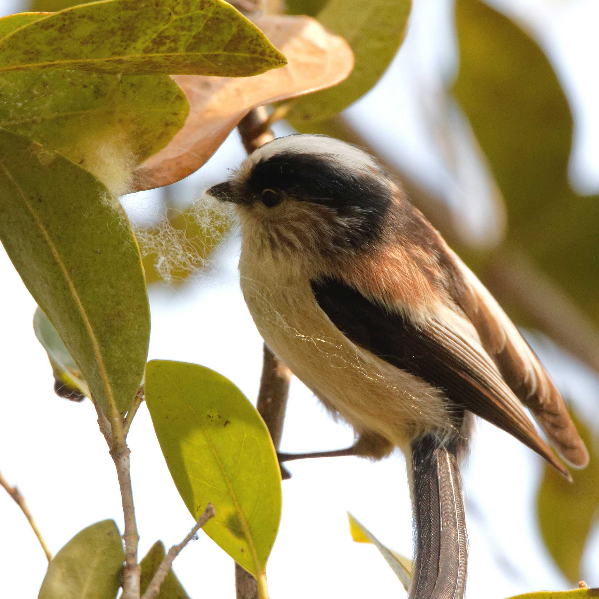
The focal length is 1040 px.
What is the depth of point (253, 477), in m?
0.167
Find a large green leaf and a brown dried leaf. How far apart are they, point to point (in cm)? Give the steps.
Large green leaf: at (218, 457), depth ~ 16.7 cm
Brown dried leaf: at (248, 94), depth ~ 18.5 cm
Difference in the image plane ~ 6.2 cm
Depth difference = 18.5 - 16.7 = 1.8 cm
Distance = sqrt(difference in the image plane**2 + depth difference**2) = sqrt(6.2**2 + 1.8**2) = 6.5 cm
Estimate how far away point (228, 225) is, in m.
0.211
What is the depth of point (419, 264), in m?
0.209
